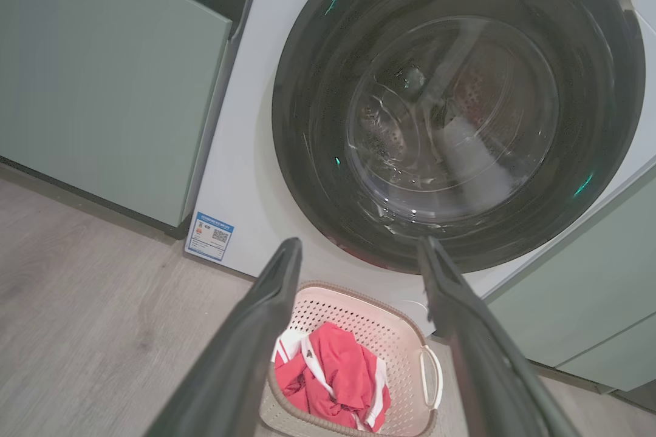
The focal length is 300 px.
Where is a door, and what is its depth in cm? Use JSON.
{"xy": [321, 181], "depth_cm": 46.6}
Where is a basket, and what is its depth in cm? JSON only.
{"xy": [399, 321], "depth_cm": 62.3}
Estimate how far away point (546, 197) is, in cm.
46.9
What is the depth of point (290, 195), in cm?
51.8
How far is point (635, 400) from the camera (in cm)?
110.6
